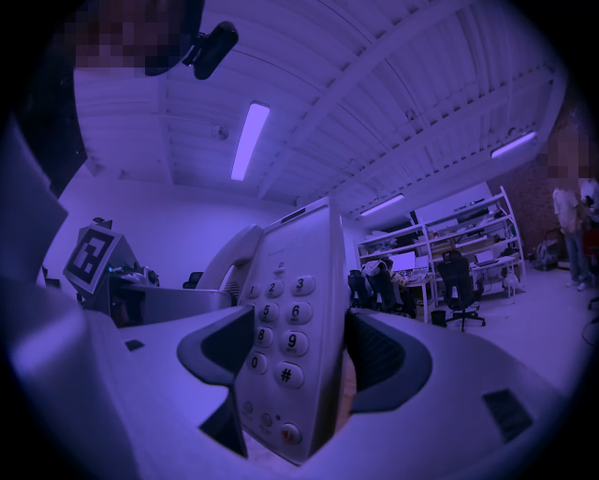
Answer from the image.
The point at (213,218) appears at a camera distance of 2.23 m.
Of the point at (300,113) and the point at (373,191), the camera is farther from the point at (373,191).
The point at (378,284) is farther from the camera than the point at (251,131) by 0.87 m.
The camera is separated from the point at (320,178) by 2.69 m.
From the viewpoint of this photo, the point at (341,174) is 2.60 m away.
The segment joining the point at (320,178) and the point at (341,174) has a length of 0.42 m.
